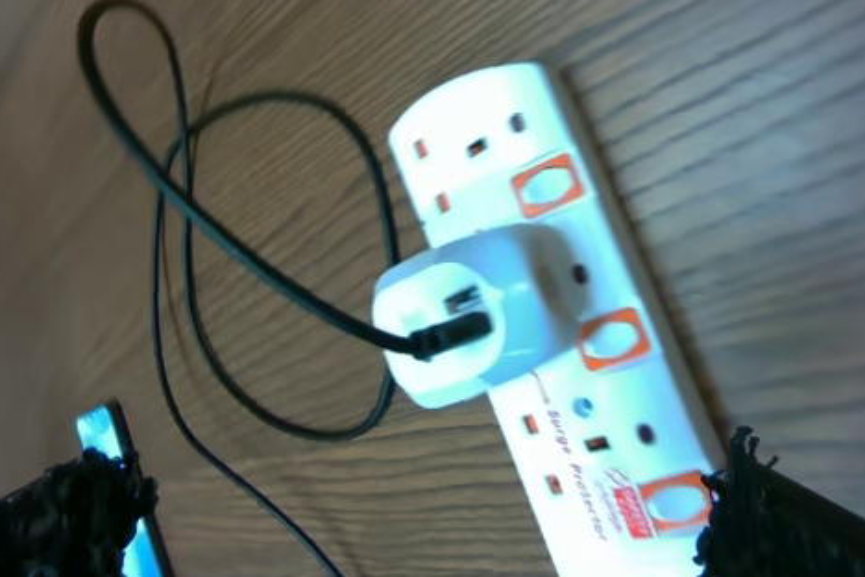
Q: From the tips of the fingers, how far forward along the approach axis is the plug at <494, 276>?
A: 3.5 inches in the pointing direction.
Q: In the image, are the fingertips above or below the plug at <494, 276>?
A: In the image, the fingertips are below the plug at <494, 276>.
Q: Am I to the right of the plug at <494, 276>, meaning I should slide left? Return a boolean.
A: false
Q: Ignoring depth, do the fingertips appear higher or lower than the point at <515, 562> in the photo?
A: In the photo, the fingertips appear higher than the point at <515, 562>.
